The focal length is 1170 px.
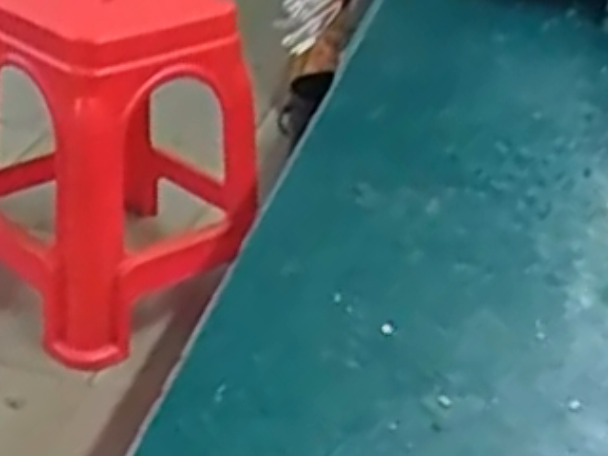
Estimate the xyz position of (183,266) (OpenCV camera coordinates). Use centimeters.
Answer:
(-17.0, 5.5, 164.4)

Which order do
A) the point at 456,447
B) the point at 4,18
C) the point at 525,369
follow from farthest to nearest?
1. the point at 4,18
2. the point at 525,369
3. the point at 456,447

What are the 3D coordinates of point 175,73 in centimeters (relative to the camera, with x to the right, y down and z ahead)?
(-17.8, -21.5, 162.4)

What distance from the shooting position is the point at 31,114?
2.041m

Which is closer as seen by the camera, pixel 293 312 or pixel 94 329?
pixel 293 312

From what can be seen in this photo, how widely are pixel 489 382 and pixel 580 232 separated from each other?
0.133 meters

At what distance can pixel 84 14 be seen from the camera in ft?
5.172

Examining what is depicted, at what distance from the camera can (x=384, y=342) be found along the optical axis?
1.511 feet

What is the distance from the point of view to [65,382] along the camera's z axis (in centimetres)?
164.1

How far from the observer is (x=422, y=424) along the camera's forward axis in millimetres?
416

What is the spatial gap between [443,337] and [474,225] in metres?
0.108

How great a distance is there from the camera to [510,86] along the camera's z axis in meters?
0.725

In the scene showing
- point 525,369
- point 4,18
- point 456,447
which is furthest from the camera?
point 4,18

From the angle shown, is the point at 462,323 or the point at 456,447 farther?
the point at 462,323

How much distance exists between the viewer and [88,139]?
151.4 centimetres

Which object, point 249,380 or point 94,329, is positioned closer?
point 249,380

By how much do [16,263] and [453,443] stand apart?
128.7 centimetres

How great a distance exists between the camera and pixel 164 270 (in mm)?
1653

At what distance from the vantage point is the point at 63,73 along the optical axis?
1.505 metres

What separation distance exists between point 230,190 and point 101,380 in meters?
0.336

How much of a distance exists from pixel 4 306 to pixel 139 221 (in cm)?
34.2

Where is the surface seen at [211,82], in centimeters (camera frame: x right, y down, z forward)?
(-12.6, -19.7, 159.4)

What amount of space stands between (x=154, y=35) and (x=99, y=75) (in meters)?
0.114
